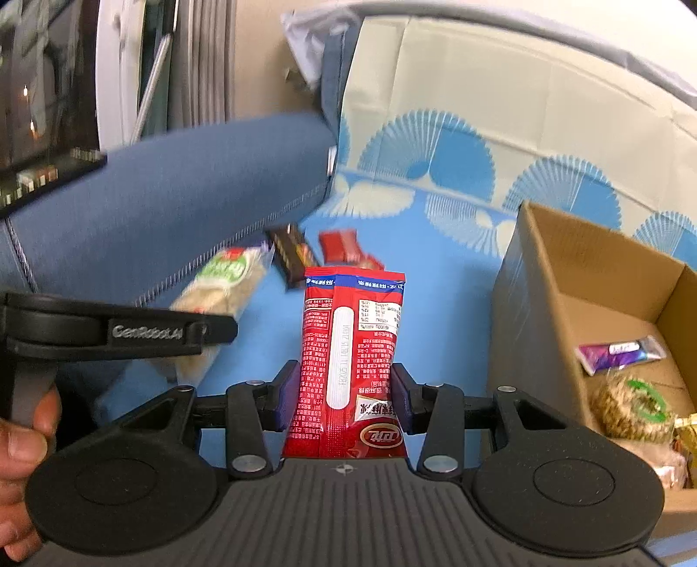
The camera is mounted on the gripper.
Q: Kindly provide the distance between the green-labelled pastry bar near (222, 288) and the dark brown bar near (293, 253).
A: ~7.6 inches
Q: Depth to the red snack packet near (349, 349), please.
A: ~5.9 inches
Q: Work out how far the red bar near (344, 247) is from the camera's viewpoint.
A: ~17.3 inches
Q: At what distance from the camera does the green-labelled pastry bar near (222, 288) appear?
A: ~8.0 inches
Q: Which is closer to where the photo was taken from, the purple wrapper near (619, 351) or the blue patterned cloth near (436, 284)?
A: the purple wrapper
